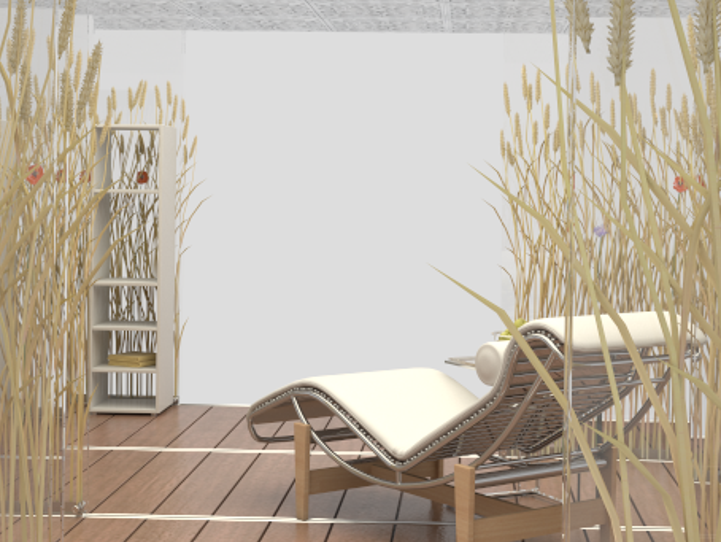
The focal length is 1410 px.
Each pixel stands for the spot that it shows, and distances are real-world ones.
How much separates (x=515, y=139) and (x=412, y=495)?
1.64m

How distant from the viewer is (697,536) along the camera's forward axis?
1166 mm

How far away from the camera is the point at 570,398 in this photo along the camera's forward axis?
3.83 ft

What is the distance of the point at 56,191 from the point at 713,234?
63.8 inches

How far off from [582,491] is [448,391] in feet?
13.0

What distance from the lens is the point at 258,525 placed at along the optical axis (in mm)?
4976

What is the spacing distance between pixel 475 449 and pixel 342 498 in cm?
92

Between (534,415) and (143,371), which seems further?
(143,371)

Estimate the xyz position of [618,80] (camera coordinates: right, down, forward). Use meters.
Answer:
(0.21, -0.16, 1.15)

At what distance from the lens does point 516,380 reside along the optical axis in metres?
4.22

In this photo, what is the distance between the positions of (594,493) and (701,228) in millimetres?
236

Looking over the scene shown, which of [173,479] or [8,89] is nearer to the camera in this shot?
[8,89]

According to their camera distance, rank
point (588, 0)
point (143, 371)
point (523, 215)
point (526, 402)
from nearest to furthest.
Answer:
point (588, 0), point (526, 402), point (523, 215), point (143, 371)

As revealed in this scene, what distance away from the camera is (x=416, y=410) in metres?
4.92

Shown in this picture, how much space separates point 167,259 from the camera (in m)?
7.33

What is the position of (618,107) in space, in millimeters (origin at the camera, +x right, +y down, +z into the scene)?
(213, -135, 1150)

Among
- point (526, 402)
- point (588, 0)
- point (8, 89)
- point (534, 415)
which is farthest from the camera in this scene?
point (534, 415)

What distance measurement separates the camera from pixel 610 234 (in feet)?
3.79

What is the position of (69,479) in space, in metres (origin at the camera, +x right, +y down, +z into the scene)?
(-1.03, 0.73, 5.06)

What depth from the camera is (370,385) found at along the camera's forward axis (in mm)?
5039

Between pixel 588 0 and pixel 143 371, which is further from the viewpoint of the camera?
pixel 143 371

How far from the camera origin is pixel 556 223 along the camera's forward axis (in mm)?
6121

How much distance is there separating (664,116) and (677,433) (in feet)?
0.86
